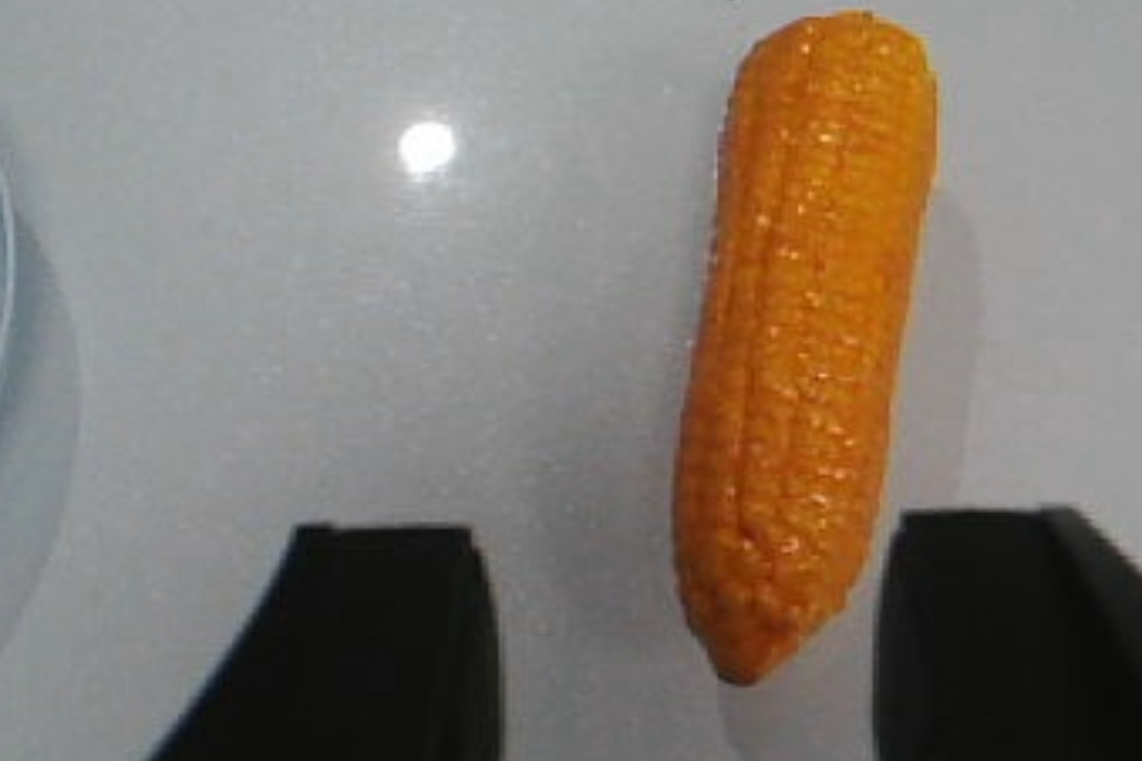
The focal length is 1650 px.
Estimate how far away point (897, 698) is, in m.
0.108
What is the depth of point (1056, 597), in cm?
10.3
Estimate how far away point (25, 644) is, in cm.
33.0
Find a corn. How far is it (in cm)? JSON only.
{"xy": [823, 163], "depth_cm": 32.2}
